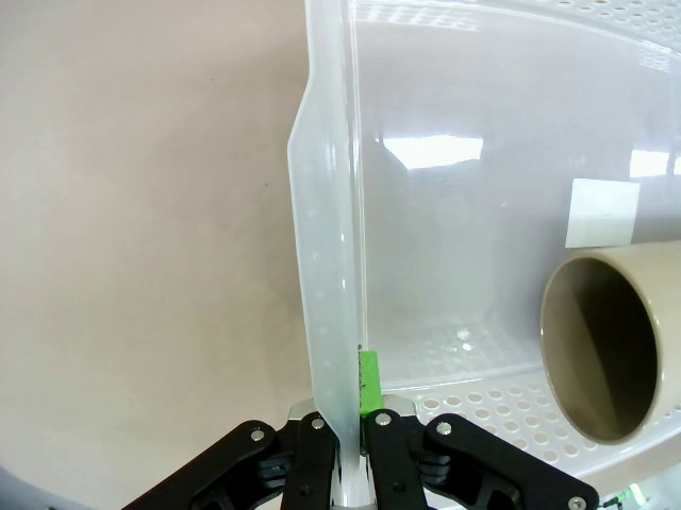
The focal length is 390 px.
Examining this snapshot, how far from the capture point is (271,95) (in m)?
0.15

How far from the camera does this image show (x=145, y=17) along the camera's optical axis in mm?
135

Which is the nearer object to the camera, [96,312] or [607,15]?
[607,15]

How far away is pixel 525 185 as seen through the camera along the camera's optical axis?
165mm

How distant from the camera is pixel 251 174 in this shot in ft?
0.54

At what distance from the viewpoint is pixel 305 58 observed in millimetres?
146

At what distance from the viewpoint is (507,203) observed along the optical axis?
0.17 meters

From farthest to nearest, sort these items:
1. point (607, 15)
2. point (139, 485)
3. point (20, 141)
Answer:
point (139, 485) → point (20, 141) → point (607, 15)

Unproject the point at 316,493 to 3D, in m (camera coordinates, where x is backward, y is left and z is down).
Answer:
(-0.073, 0.005, 0.051)

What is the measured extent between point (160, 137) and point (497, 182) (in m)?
0.16

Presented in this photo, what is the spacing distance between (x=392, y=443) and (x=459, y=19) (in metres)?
0.16

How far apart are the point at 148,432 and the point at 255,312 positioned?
139 mm

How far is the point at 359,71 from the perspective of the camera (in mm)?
144

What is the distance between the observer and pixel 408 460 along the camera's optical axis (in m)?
0.08

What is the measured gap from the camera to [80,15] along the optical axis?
13.1 centimetres

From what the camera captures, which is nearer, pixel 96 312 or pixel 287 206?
pixel 287 206

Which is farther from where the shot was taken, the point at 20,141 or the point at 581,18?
the point at 20,141

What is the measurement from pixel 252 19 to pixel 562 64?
142mm

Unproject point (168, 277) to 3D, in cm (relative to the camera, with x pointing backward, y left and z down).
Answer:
(-18.5, 8.8, 0.9)

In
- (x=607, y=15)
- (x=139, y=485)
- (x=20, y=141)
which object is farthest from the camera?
(x=139, y=485)

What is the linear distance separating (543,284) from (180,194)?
0.624 ft

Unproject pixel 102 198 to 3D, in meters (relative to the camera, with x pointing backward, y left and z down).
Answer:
(-0.169, 0.121, -0.032)

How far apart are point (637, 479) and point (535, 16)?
17.54 inches
